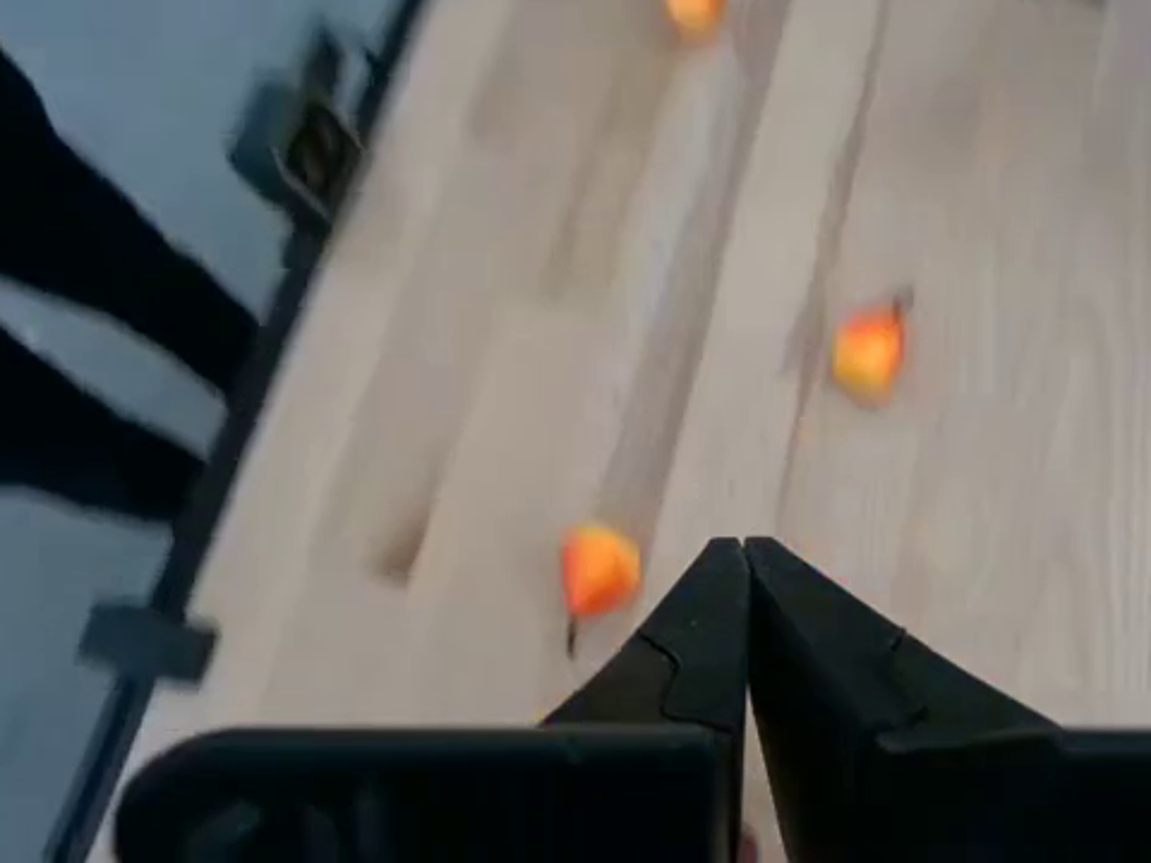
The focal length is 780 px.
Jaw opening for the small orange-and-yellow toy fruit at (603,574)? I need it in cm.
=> Approximately 2.8 centimeters
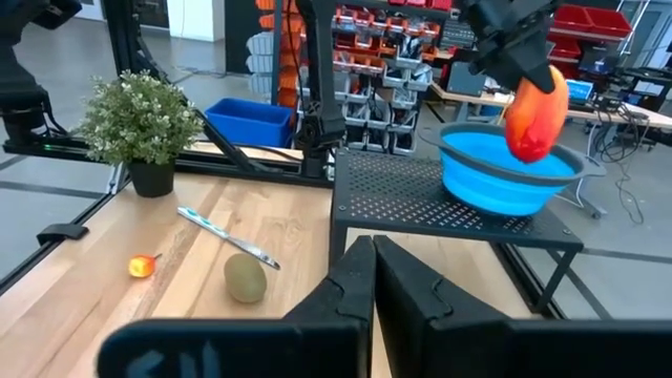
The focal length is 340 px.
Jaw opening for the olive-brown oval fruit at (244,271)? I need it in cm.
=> Approximately 5.1 centimeters
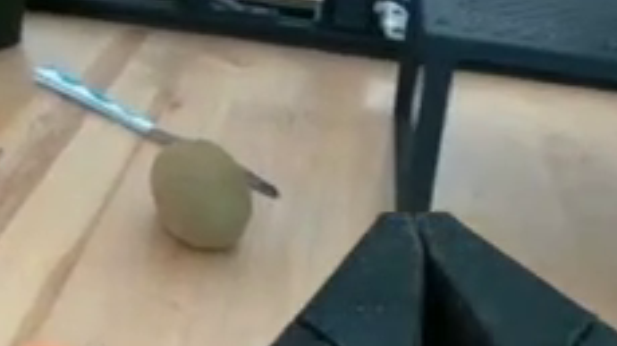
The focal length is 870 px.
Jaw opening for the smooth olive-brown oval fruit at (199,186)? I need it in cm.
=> Approximately 5.3 centimeters
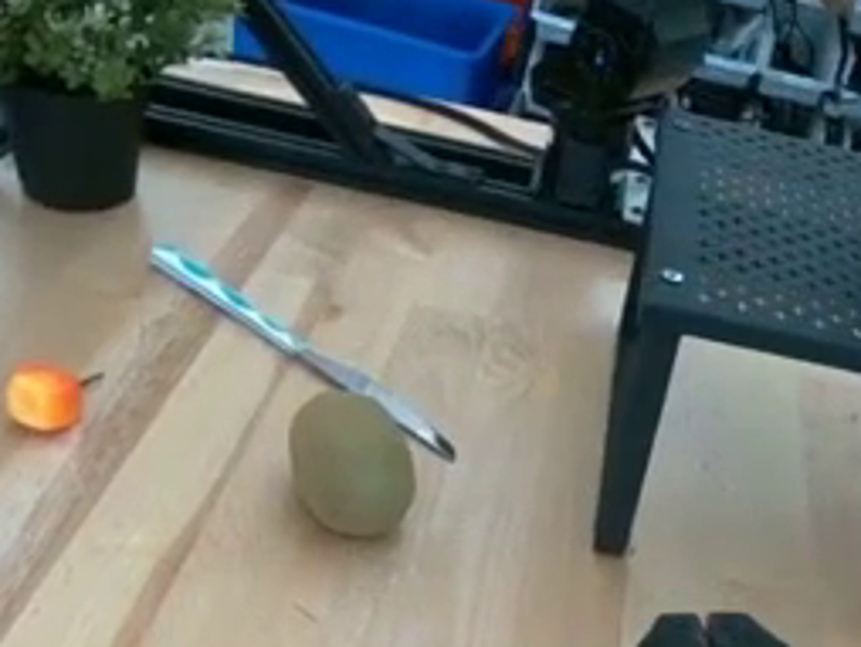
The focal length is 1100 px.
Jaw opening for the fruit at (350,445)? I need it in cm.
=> Approximately 5.1 centimeters
